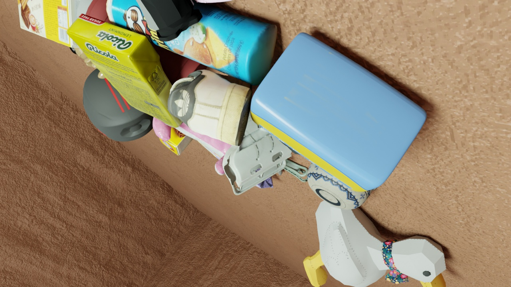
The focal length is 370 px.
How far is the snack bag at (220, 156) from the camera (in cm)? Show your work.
Edges: (196, 139), (261, 188)
Real size ≈ 19.6 cm
Apparent size = √((261 - 196)² + (188 - 139)²) = 81 px
Depth = focal length × real size / apparent size = 370 × 19.6 / 81 = 89.5 cm
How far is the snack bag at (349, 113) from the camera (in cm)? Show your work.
Edges: (271, 68), (403, 156)
Real size ≈ 19.4 cm
Apparent size = √((403 - 271)² + (156 - 68)²) = 159 px
Depth = focal length × real size / apparent size = 370 × 19.4 / 159 = 45.1 cm
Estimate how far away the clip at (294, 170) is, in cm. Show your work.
Edges: (283, 168), (307, 179)
Real size ≈ 5.3 cm
Apparent size = √((307 - 283)² + (179 - 168)²) = 26 px
Depth = focal length × real size / apparent size = 370 × 5.3 / 26 = 75.4 cm
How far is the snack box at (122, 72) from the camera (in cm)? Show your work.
Edges: (80, 14), (180, 124)
Real size ≈ 22.1 cm
Apparent size = √((180 - 80)² + (124 - 14)²) = 149 px
Depth = focal length × real size / apparent size = 370 × 22.1 / 149 = 54.9 cm
